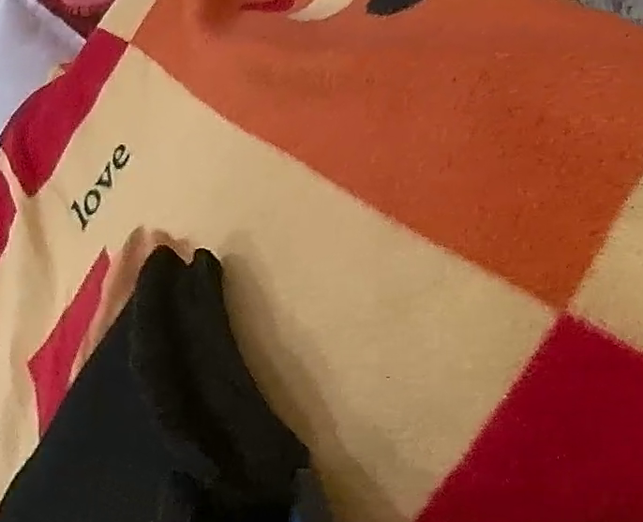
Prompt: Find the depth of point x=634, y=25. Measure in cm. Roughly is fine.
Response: 11 cm.

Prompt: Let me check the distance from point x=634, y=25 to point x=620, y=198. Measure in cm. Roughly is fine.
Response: 5 cm.

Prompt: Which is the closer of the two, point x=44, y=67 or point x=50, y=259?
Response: Point x=50, y=259.

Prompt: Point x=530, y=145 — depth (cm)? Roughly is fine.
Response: 12 cm.

